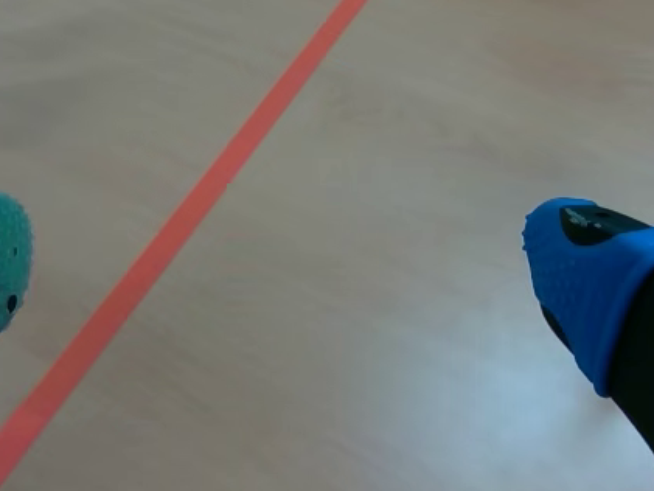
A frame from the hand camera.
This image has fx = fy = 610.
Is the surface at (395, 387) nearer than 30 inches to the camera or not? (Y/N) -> Y
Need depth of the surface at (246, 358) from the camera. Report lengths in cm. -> I'd estimate 35.1 centimeters.
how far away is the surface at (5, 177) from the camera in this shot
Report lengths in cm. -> 42.4 centimeters from the camera.
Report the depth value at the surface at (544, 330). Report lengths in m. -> Its depth is about 0.357 meters.
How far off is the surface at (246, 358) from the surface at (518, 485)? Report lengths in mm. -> Around 158 millimeters, point to point.
